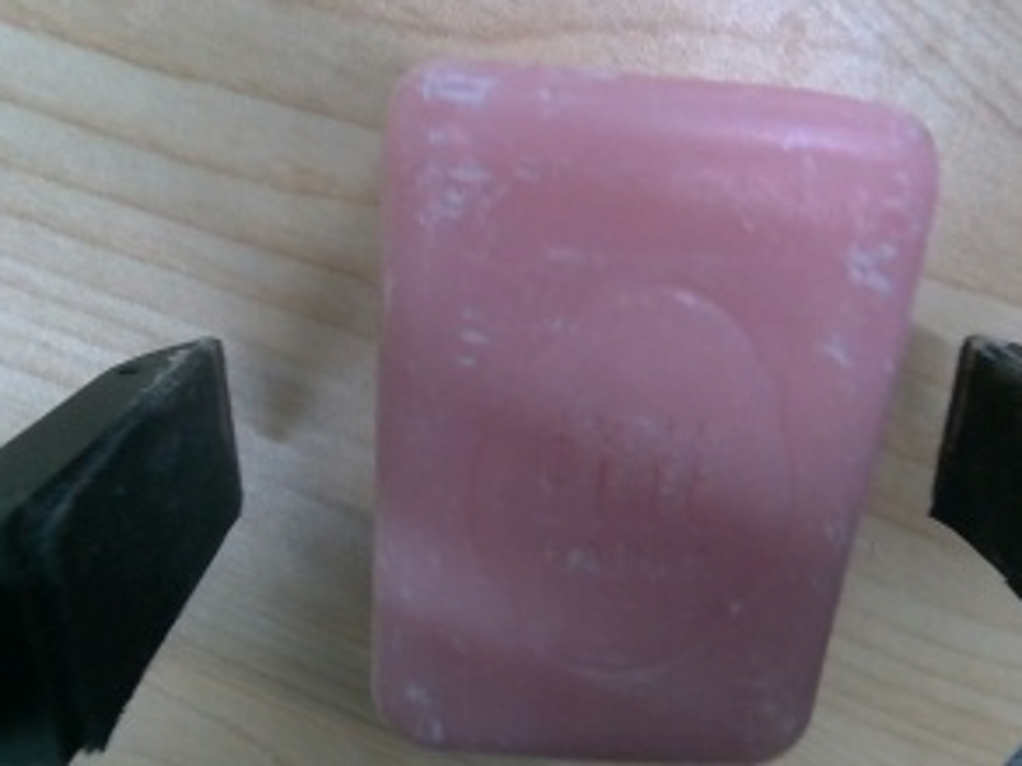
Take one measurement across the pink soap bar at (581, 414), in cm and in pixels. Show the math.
Actual size ≈ 4.6 cm
Opposite edges: (384, 399), (877, 437)
Size in pixels = sqrt((877 - 384)^2 + (437 - 399)^2) = 494 px
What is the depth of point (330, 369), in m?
0.099
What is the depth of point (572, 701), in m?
0.085
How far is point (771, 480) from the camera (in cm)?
7.2
